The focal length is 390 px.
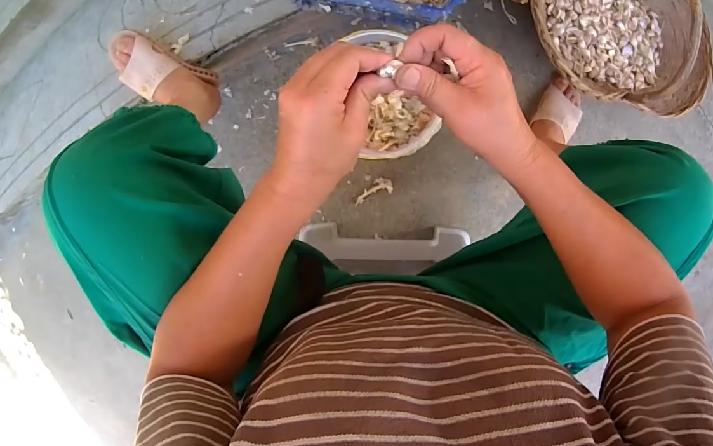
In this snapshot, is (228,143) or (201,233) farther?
(228,143)

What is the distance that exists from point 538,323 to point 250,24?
0.628 metres

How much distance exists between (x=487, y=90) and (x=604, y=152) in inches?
8.93

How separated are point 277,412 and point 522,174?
245 mm

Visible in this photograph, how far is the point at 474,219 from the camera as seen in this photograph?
818mm

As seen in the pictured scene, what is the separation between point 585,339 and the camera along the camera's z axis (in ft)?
1.250

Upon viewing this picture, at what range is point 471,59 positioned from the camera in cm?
24.8

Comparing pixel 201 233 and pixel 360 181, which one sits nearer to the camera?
pixel 201 233

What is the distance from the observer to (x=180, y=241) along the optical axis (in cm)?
31.9

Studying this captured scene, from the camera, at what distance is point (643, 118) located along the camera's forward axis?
719 millimetres

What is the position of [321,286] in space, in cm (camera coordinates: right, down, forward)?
(-3.9, 7.0, 43.2)

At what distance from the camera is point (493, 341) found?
0.279 metres

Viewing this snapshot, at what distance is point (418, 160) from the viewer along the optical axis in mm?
795

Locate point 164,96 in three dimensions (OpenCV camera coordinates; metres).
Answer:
(-0.340, -0.217, 0.601)

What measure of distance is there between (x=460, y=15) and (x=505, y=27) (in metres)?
0.099

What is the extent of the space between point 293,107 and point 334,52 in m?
0.049

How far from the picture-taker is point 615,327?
29.8 cm

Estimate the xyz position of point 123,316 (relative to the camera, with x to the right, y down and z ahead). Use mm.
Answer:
(-225, 86, 319)

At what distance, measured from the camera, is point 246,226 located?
0.957 ft

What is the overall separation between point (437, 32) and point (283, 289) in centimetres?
31.8
